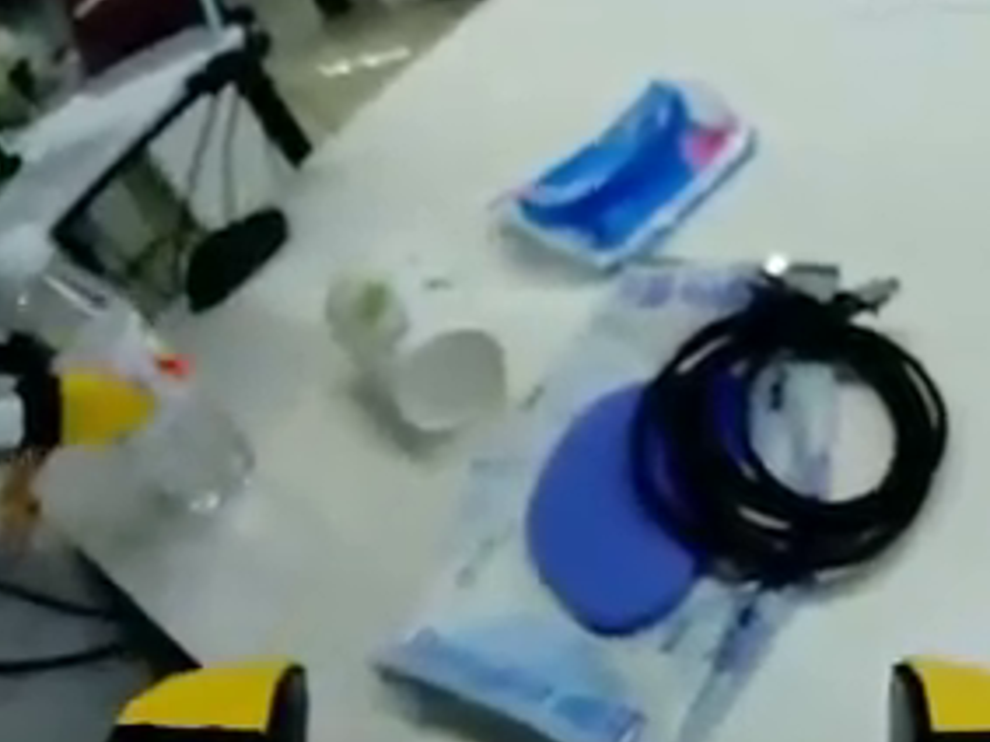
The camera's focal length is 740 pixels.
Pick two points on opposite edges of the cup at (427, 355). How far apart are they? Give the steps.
Physical span ≈ 8.4 cm
Opposite edges: (371, 268), (472, 424)
Apparent span = √((472 − 371)² + (424 − 268)²) = 186 px
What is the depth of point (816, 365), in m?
0.275
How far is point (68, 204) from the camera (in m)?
0.425
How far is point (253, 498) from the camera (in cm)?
34.7
